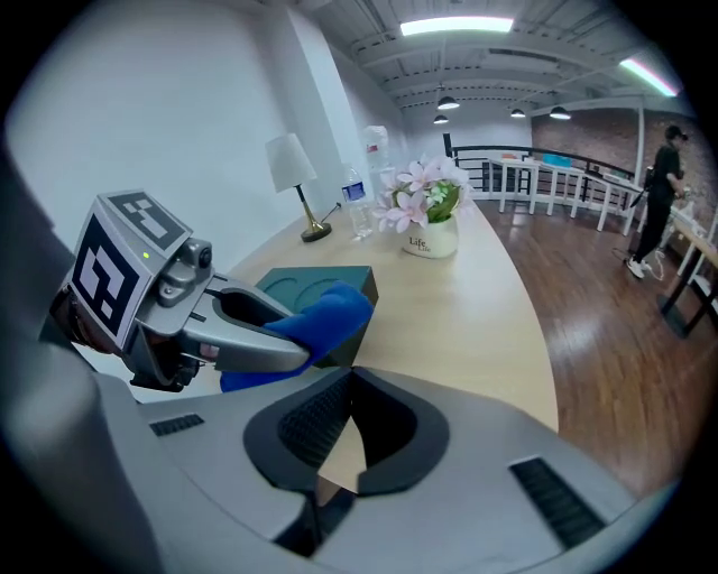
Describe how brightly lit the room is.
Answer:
Brightly lit
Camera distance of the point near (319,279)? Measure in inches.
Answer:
About 10.7 in.
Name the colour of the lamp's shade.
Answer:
White
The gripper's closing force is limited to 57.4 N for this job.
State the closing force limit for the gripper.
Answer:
57.4 N
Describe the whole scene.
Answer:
Two grippers are at work over a light wooden table, one of them holding something blue beside a dark green box. A lamp, a clear bottle and a pot of pink flowers stand further along the table. Behind it is a large room with a wooden floor, white tables and a person dressed in black.
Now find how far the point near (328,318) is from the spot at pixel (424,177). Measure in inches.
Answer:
About 10.5 in.
